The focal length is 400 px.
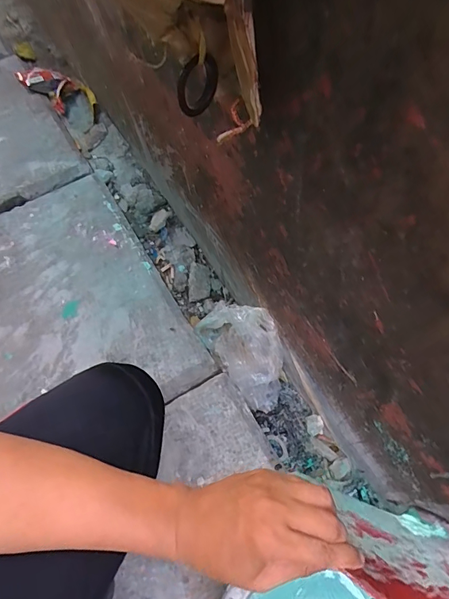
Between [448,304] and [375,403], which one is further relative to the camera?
[375,403]

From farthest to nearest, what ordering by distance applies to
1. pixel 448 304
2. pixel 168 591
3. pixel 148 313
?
pixel 148 313 → pixel 168 591 → pixel 448 304

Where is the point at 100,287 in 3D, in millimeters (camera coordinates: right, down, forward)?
(-255, -24, 821)

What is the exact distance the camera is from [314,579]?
0.502m

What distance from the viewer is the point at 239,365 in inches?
28.35

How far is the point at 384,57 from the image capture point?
0.734ft

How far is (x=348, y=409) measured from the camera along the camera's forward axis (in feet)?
1.952

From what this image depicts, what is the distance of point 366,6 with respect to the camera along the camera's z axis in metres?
0.214

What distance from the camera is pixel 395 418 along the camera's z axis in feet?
1.506

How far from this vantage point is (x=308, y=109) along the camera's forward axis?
0.301m

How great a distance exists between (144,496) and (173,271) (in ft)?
1.990

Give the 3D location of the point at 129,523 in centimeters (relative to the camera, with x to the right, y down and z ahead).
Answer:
(-7.5, 17.6, 31.5)

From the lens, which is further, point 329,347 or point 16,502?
point 329,347

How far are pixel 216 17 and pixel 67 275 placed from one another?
64.5 cm

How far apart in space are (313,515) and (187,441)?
394 mm

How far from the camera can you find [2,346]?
786 mm

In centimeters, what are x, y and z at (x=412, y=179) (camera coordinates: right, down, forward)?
(11.9, -7.6, 24.9)

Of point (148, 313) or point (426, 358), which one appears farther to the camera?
point (148, 313)

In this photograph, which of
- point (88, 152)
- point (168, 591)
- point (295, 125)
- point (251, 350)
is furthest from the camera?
point (88, 152)

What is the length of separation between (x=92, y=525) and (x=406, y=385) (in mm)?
309

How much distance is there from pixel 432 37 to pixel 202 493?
34.7cm

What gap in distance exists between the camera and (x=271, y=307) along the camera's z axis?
2.183 ft

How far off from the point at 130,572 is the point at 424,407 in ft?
1.588
